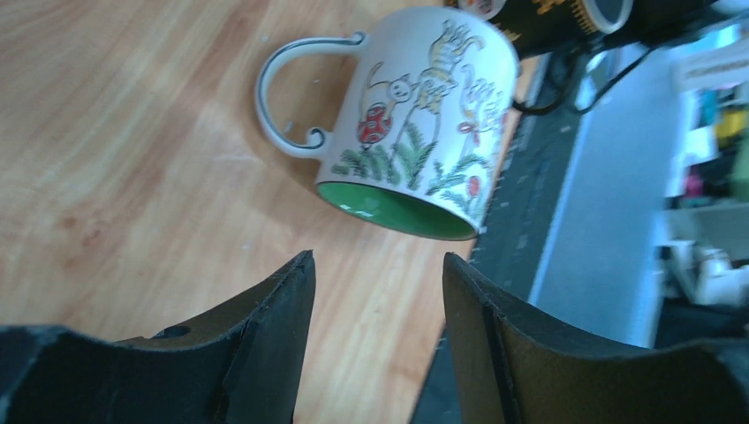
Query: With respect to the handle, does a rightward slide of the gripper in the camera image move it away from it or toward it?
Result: away from it
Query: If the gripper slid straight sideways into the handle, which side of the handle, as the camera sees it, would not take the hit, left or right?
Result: left
